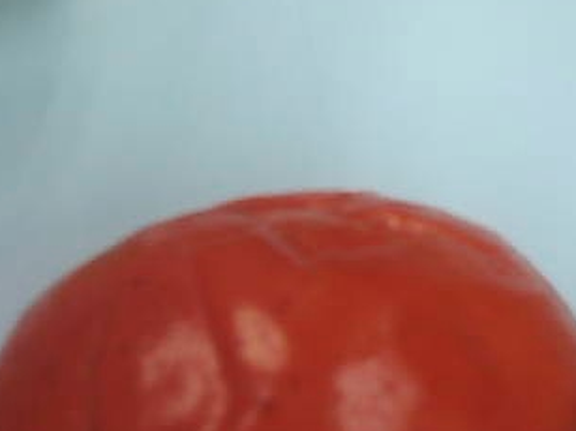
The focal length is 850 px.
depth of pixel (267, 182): 24 centimeters
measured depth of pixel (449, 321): 8 centimeters
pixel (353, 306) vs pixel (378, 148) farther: Pixel (378, 148)
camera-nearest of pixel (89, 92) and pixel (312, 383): Pixel (312, 383)
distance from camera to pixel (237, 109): 25 centimeters
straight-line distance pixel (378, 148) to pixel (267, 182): 3 centimeters
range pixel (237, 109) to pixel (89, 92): 5 centimeters
